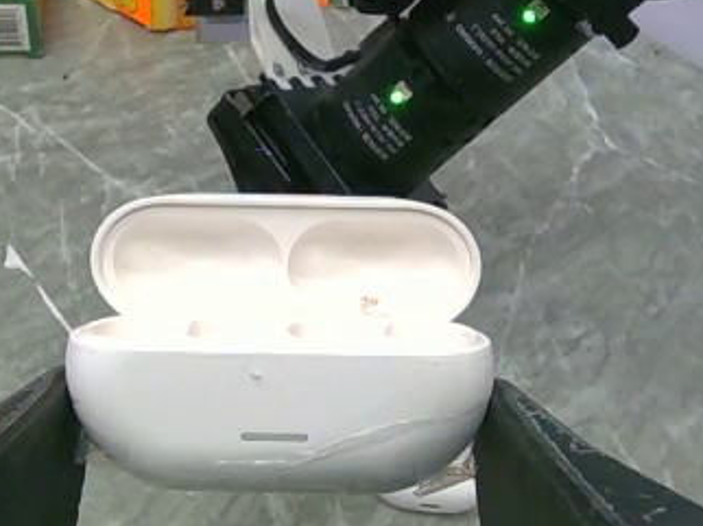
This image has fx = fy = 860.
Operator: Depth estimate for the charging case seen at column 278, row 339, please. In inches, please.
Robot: I'd say 5.1 in.
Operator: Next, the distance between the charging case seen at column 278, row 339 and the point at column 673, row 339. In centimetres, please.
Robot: Just about 42.4 cm.
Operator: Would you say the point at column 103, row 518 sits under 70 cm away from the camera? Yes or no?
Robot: Yes
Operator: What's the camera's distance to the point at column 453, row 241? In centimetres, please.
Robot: About 14.7 cm from the camera.
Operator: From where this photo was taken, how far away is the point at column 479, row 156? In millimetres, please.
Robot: The point at column 479, row 156 sits about 612 mm away.
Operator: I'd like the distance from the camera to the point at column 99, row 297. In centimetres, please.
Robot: I'd estimate 45.9 cm.
